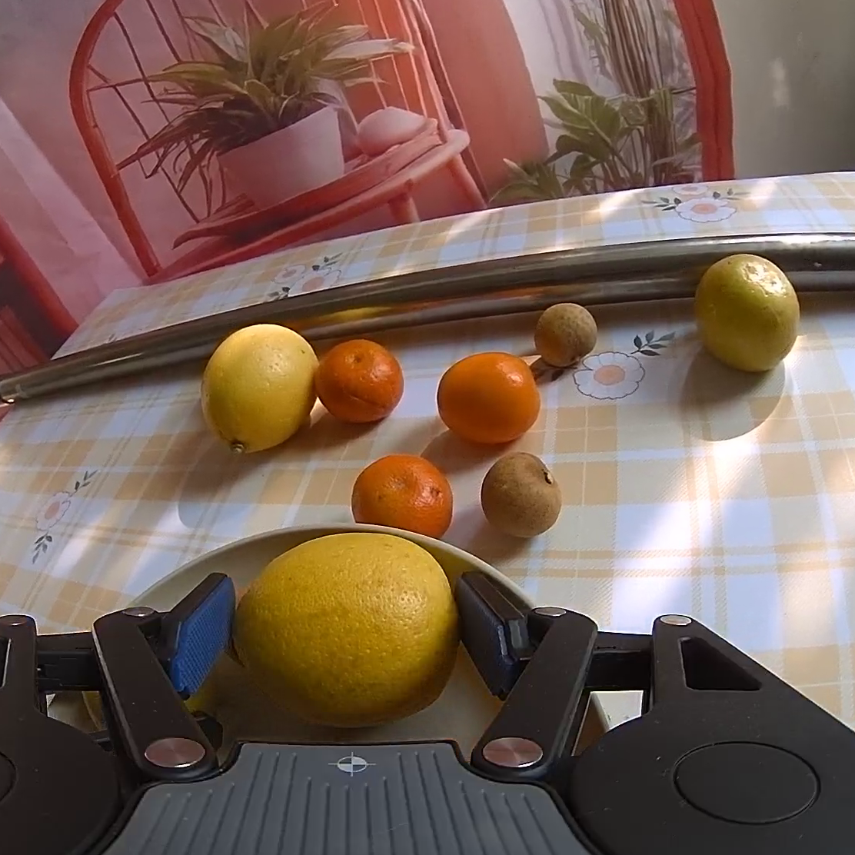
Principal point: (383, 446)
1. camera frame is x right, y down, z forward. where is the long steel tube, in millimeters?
(51, -78, 272)
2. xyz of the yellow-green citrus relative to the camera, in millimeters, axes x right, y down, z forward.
(150, -51, 172)
